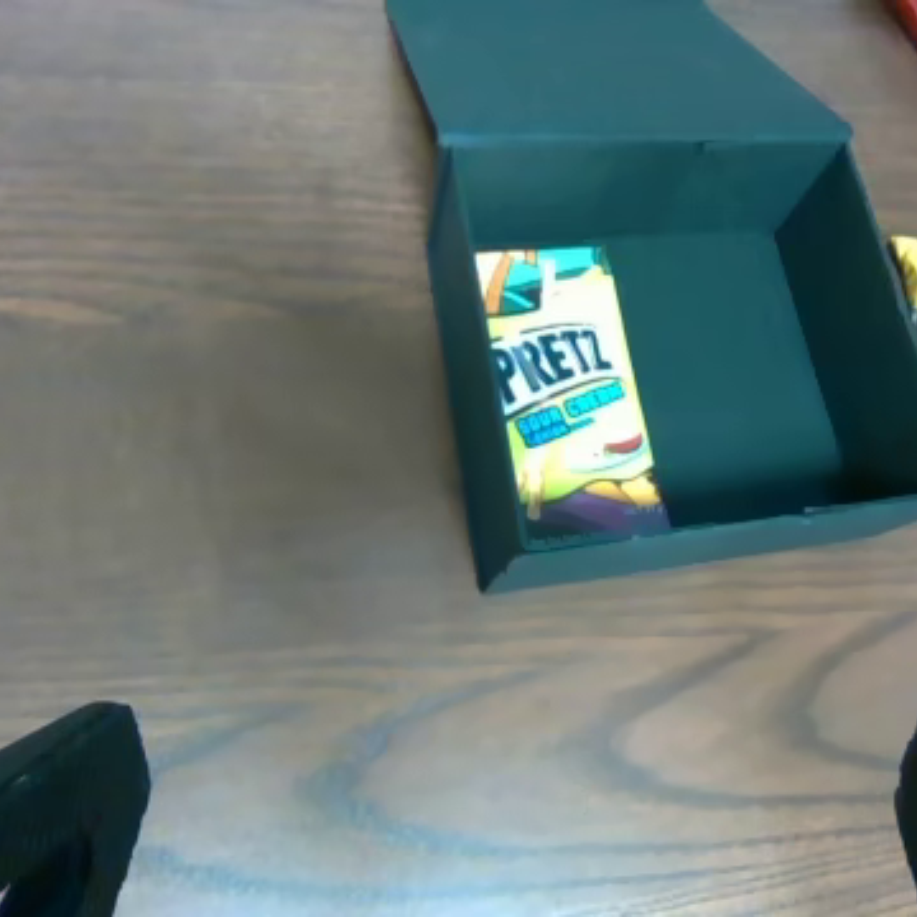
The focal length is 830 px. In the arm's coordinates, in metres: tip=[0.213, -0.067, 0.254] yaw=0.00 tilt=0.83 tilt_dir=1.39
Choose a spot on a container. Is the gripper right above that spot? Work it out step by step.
Container: pixel (790, 304)
Spot straight below the gripper: (386, 763)
Offset right in the image ≈ 0.203 m
Offset up in the image ≈ 0.238 m
Image right, in the arm's axes = (cos(yaw), sin(yaw)) = (cos(0.00), sin(0.00)) = (1.000, 0.000)
Image up, in the arm's axes = (-sin(yaw), cos(yaw)) = (0.000, 1.000)
Move = offset right × image right + offset up × image up = 0.203 × (1.000, 0.000) + 0.238 × (0.000, 1.000) = (0.203, 0.238) m
New position = tip + move = (0.213, -0.067) + (0.203, 0.238) = (0.416, 0.171) m
Distance to move = √(0.203² + 0.238²) = 0.313 m
Lined up (within 0.02 m)? 0.313 ≥ 0.02, so no
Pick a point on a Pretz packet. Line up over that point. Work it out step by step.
Pretz packet: pixel (571, 419)
Spot straight below the gripper: (386, 763)
Offset right in the image ≈ 0.071 m
Offset up in the image ≈ 0.145 m
Image right, in the arm's axes = (cos(yaw), sin(yaw)) = (cos(0.00), sin(0.00)) = (1.000, 0.000)
Image up, in the arm's axes = (-sin(yaw), cos(yaw)) = (0.000, 1.000)
Move = offset right × image right + offset up × image up = 0.071 × (1.000, 0.000) + 0.145 × (0.000, 1.000) = (0.071, 0.145) m
New position = tip + move = (0.213, -0.067) + (0.071, 0.145) = (0.284, 0.078) m
Distance to move = √(0.071² + 0.145²) = 0.161 m
Lined up before moving (within 0.02 m)? 0.161 ≥ 0.02, so no
